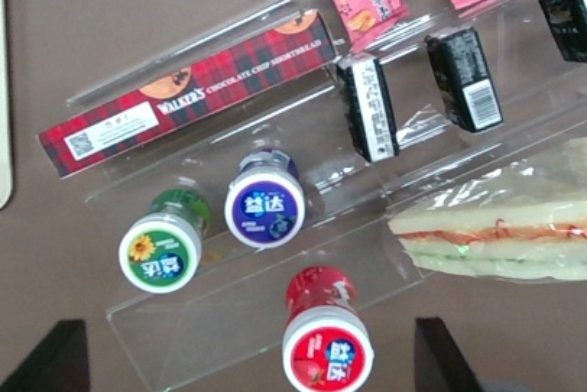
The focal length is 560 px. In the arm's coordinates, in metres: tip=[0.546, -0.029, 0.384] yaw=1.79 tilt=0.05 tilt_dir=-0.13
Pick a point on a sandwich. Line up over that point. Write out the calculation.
Sandwich: pixel (508, 219)
Where the gripper would land: (289, 119)
Error right in the image ≈ 0.136 m
Error up in the image ≈ -0.034 m
Image right, in the arm's axes = (cos(yaw), sin(yaw)) = (cos(1.79), sin(1.79)) = (-0.217, 0.976)
Image up, in the arm's axes = (-sin(yaw), cos(yaw)) = (-0.976, -0.217)
Move = error right × image right + error up × image up = 0.136 × (-0.217, 0.976) + (-0.034) × (-0.976, -0.217) = (0.004, 0.140) m
New position = tip + move = (0.546, -0.029) + (0.004, 0.140) = (0.550, 0.111) m
Distance to move = √(0.004² + 0.140²) = 0.140 m
Already lined up (within 0.02 m)? 0.140 ≥ 0.02, so no
